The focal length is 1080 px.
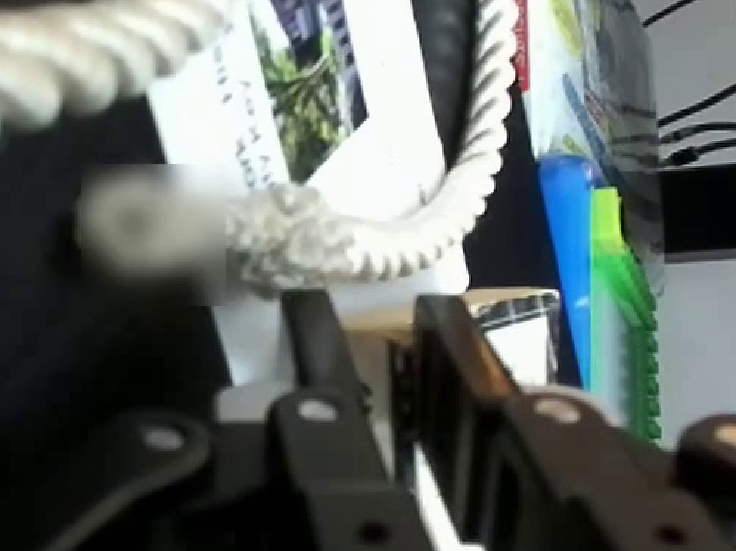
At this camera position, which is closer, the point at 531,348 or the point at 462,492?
the point at 462,492

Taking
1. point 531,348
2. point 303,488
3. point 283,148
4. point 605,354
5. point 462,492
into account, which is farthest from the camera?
point 605,354

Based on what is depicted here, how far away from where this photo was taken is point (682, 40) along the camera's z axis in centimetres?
114.7

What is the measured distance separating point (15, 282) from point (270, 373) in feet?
0.21

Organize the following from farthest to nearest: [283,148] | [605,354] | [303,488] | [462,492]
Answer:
1. [605,354]
2. [283,148]
3. [462,492]
4. [303,488]

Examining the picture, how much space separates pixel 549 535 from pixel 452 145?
0.607 feet

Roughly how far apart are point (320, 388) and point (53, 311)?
0.03 metres

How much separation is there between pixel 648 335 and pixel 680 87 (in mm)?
415

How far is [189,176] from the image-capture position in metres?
0.16

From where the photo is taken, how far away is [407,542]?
98 millimetres

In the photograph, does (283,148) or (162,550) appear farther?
(283,148)

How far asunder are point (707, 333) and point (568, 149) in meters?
0.34

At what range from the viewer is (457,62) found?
295 millimetres

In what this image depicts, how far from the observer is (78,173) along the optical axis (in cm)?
13.4

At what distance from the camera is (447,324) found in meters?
0.16

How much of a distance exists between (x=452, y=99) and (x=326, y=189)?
0.293 feet

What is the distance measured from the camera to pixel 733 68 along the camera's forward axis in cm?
110.5

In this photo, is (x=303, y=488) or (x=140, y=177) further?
(x=140, y=177)

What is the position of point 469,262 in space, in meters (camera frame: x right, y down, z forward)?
(0.026, -0.003, 0.295)

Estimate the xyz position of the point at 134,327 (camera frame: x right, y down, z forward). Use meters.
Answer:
(-0.032, 0.007, 0.145)

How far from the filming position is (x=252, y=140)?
0.18 meters

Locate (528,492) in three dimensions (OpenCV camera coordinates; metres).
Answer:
(0.016, 0.023, 0.118)

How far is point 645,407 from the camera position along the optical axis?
76.3cm
